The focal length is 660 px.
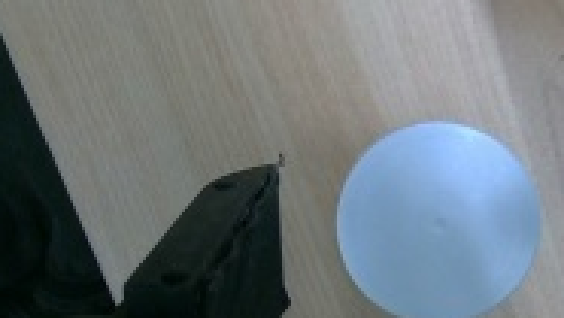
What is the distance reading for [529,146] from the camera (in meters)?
0.172

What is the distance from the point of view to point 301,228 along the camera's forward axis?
7.17 inches

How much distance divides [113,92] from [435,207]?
0.331ft

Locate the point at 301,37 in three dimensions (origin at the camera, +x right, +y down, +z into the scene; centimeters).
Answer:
(0.6, -3.3, 18.1)

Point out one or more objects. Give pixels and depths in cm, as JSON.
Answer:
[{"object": "small white round-capped container", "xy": [441, 219], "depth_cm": 12.5}]

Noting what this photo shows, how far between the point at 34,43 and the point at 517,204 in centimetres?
13.6

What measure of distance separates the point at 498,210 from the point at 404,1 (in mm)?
75

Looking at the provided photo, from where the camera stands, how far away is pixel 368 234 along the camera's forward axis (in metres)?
0.128

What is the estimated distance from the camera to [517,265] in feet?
0.401

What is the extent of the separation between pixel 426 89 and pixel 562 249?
58mm

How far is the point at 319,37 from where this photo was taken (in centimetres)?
18.0

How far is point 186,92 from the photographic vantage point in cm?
18.6

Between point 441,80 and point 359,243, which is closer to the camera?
point 359,243

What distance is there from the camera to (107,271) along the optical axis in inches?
7.49

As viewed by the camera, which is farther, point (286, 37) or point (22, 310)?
point (22, 310)

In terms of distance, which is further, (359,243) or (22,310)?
(22,310)

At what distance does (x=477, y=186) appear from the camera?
0.409 ft

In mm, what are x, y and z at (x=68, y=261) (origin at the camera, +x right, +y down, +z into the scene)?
(-90, 45, 306)
